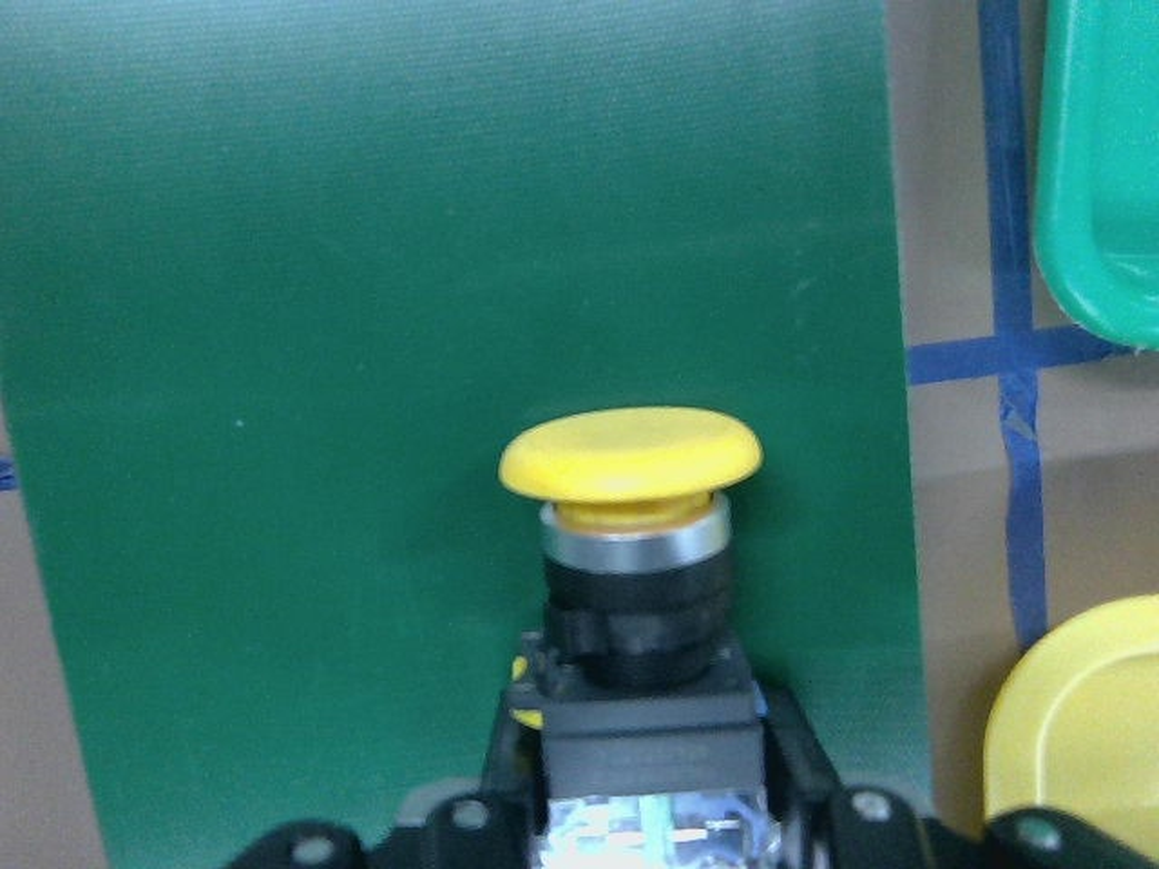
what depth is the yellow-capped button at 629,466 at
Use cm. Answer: It's roughly 11.8 cm from the lens.
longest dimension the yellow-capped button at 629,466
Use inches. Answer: It comes to about 1.6 in.
